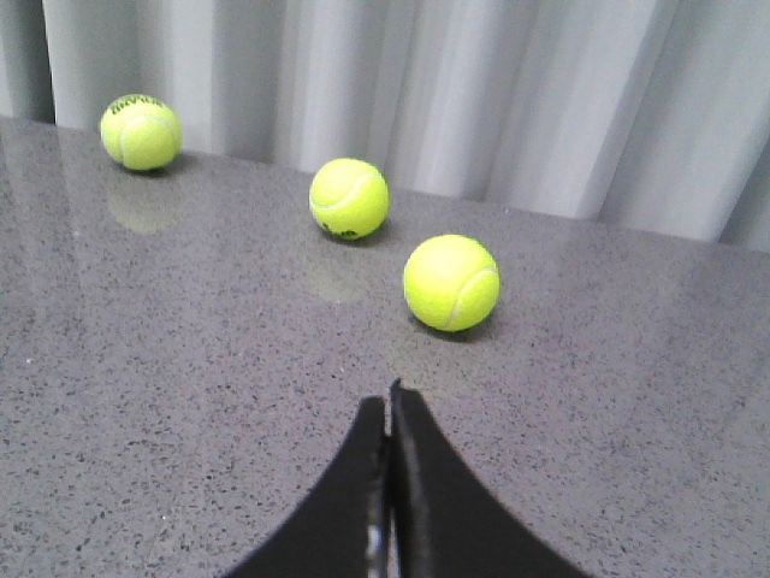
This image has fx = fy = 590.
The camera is 239 millimetres above the work surface.
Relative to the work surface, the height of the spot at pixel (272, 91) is 72 millimetres.
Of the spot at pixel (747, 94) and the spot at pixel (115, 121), the spot at pixel (747, 94) is higher.
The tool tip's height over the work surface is 153 millimetres.
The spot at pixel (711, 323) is 0 millimetres above the work surface.
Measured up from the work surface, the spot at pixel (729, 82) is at 157 millimetres.
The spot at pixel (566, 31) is 175 millimetres above the work surface.
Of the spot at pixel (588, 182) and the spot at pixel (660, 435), the spot at pixel (660, 435) is lower.
